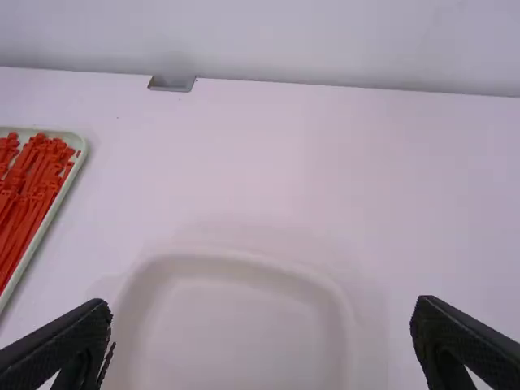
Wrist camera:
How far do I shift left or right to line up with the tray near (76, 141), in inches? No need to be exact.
9in to the left
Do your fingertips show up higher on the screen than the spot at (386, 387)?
yes
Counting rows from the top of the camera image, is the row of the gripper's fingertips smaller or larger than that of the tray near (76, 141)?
larger
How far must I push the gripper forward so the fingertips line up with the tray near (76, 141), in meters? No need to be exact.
0.31m
